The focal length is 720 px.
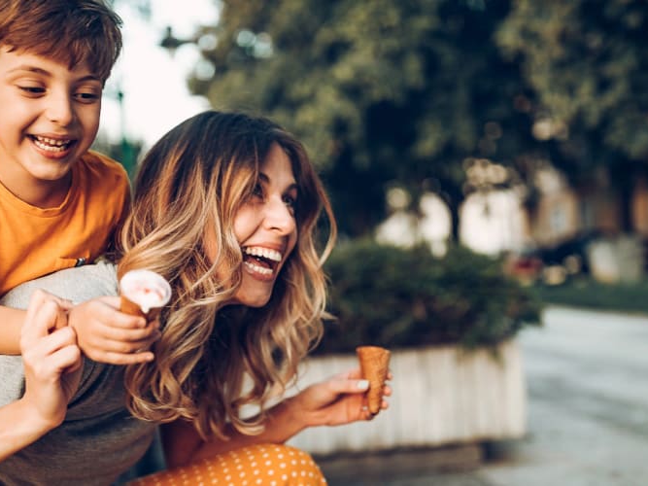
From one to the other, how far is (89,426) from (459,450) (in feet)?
11.3

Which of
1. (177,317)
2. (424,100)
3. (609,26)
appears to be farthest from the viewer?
(424,100)

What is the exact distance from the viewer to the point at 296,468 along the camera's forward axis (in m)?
1.72

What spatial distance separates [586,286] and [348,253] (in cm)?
1356

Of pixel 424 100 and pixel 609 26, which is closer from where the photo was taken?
pixel 609 26

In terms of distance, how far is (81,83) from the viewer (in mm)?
1370

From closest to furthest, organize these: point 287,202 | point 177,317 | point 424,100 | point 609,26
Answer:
point 177,317 → point 287,202 → point 609,26 → point 424,100

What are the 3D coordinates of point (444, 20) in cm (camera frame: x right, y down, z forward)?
(254, -469, 1511)

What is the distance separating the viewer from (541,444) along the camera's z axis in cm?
499

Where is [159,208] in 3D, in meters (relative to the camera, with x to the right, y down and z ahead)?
(-0.35, -0.07, 1.51)

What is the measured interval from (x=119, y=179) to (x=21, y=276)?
0.35m

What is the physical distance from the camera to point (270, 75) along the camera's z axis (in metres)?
15.3

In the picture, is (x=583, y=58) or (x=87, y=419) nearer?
(x=87, y=419)

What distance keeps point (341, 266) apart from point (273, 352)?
98.2 inches

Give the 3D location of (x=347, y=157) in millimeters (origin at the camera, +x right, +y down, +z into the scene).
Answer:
(549, -2004, 16862)

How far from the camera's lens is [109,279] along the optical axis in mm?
1403

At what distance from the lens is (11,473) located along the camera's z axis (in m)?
1.41

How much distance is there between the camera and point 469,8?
1558 centimetres

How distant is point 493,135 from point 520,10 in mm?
4060

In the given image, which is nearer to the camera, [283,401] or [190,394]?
[190,394]

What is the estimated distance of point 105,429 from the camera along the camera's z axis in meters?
1.51

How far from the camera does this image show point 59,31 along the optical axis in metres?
1.31

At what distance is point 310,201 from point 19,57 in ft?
2.67
